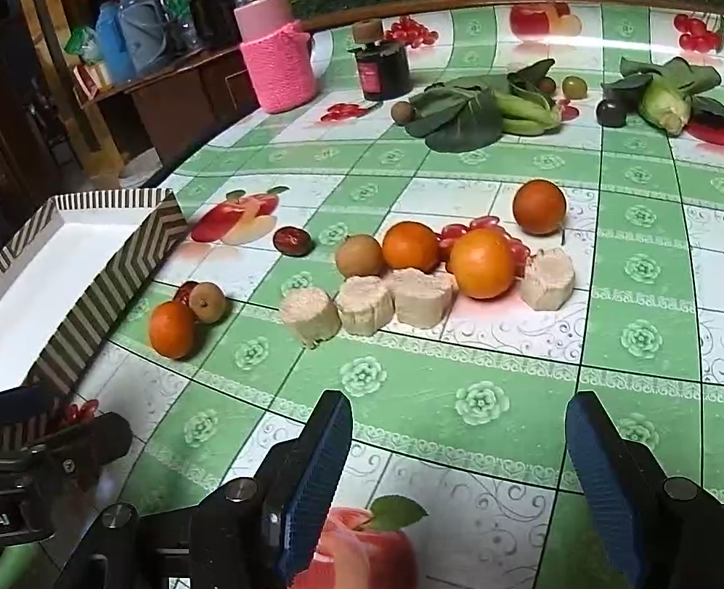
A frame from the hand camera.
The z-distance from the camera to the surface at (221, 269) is 31 centimetres.
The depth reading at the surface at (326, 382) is 22 centimetres.
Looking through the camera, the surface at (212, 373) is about 24 centimetres away.
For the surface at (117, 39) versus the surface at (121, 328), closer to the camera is the surface at (121, 328).
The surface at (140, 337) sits 28 centimetres from the camera.
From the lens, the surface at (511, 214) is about 27 centimetres away.
